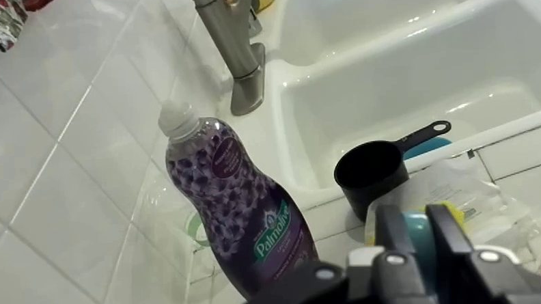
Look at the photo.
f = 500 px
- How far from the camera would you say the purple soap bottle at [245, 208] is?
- 16.9 in
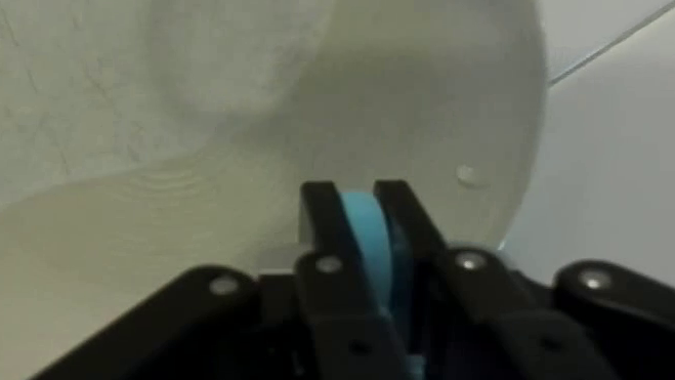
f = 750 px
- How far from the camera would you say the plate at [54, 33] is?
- 8.3 in
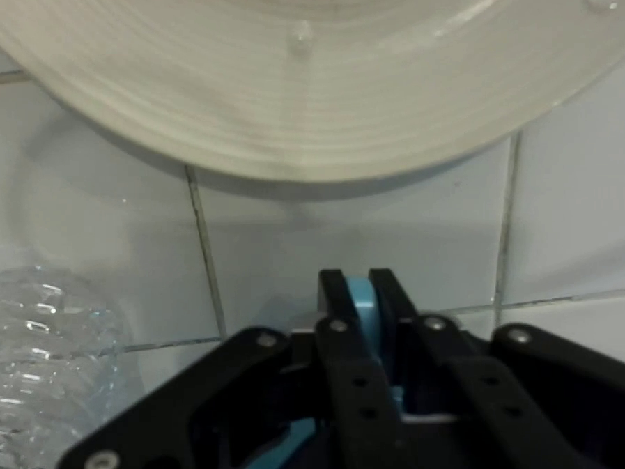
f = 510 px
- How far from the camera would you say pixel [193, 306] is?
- 7.9 in
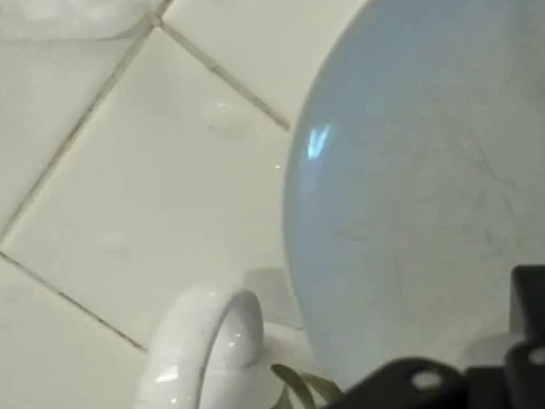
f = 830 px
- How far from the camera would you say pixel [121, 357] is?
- 13.1 in
